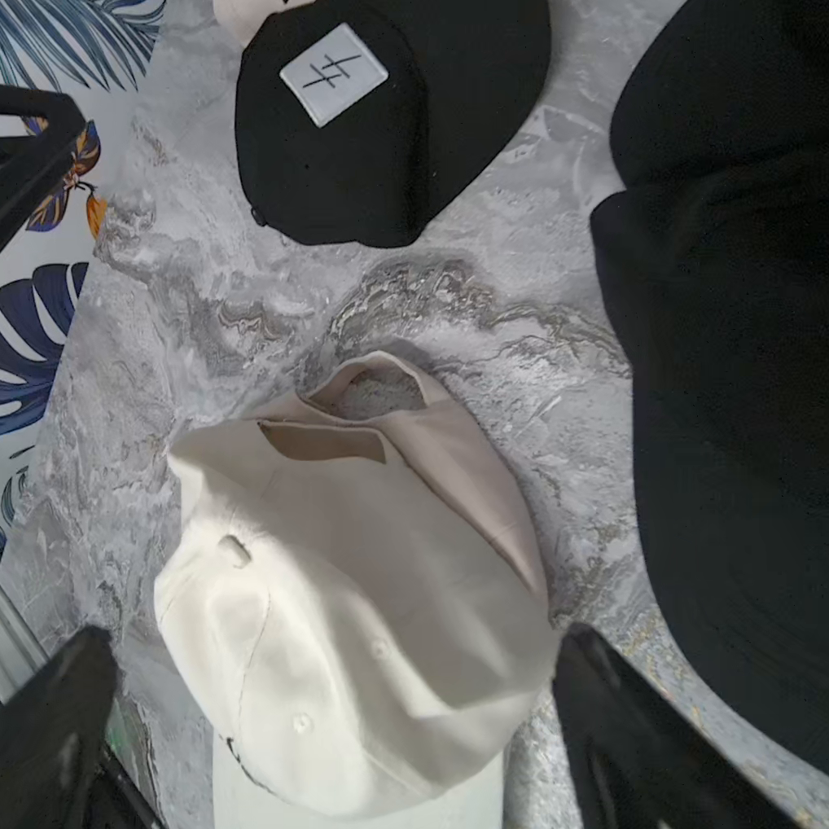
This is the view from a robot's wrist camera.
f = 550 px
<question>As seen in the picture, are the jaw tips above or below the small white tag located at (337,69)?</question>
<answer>Below.</answer>
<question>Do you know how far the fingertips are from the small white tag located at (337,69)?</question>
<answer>12.2 inches.</answer>
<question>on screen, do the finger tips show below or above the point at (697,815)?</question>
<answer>Above.</answer>
